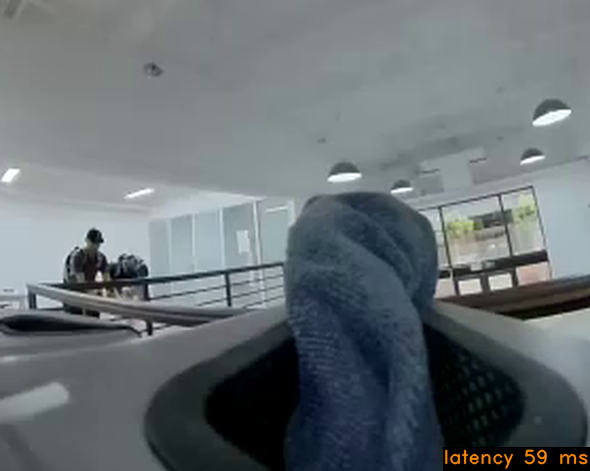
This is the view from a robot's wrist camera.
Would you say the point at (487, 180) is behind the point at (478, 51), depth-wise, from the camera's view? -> Yes.
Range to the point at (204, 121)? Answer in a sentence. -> It's about 4.12m away.
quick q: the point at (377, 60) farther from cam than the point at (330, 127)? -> No.
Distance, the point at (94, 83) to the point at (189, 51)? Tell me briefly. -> Straight line: 1.08m.
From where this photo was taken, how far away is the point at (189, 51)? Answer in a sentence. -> It's roughly 3.23m from the lens.
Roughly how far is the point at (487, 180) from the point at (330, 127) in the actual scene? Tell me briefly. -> Somewhere around 4.03m.
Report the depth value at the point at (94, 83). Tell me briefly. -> Roughly 3.03m from the viewpoint.
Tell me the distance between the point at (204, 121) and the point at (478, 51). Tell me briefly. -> Around 3.78m, point to point.
